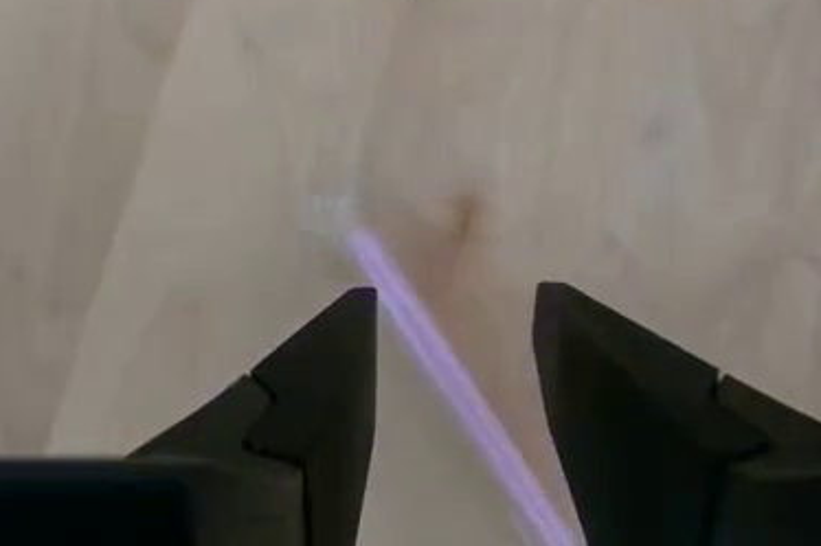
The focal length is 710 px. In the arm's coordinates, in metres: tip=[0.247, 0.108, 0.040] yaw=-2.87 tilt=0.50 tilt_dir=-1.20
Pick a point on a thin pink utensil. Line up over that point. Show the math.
Thin pink utensil: at (437, 362)
Where the gripper would land: (443, 309)
Offset right in the image ~ -0.002 m
Offset up in the image ~ -0.011 m
Image right, in the arm's axes = (cos(yaw), sin(yaw)) = (cos(-2.87), sin(-2.87)) = (-0.963, -0.268)
Image up, in the arm's axes = (-sin(yaw), cos(yaw)) = (0.268, -0.963)
Move = offset right * image right + offset up * image up = -0.002 * (-0.963, -0.268) + (-0.011) * (0.268, -0.963) = (-0.001, 0.011) m
New position = tip + move = (0.247, 0.108) + (-0.001, 0.011) = (0.246, 0.119) m
Distance to move = sqrt((-0.001)**2 + 0.011**2) = 0.011 m
Lined up to begin with (within 0.02 m)? 0.011 < 0.02, so yes
